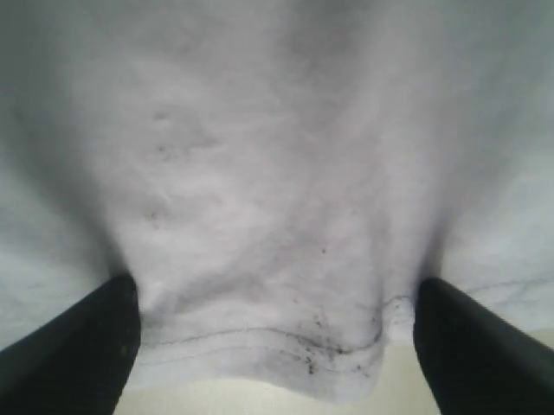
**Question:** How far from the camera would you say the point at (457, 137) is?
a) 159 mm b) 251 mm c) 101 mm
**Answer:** c)

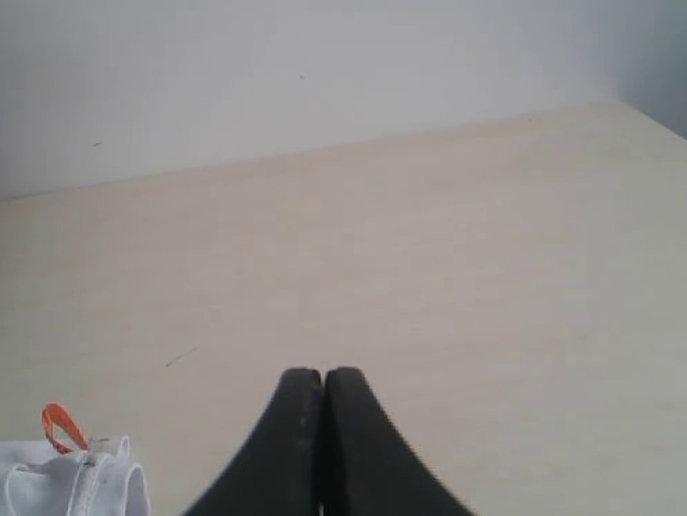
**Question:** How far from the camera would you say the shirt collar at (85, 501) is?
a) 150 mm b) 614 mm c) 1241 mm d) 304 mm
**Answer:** d)

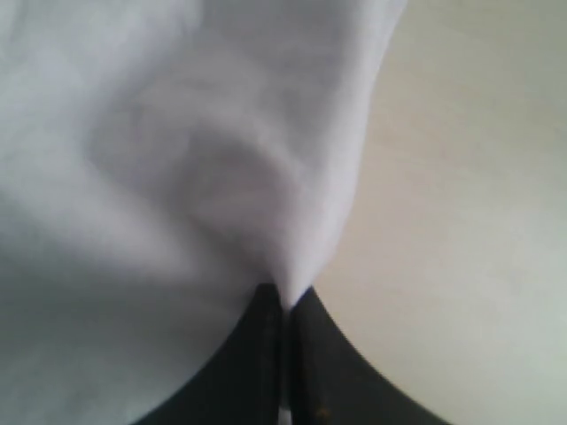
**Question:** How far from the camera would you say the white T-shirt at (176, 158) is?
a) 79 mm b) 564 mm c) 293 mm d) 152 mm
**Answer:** d)

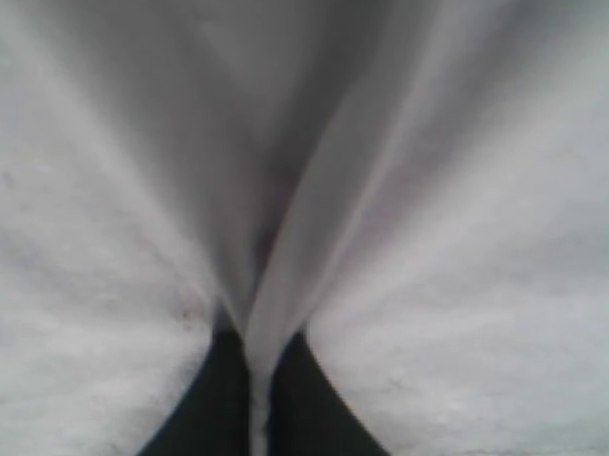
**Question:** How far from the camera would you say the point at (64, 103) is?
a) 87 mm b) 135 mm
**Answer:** a)

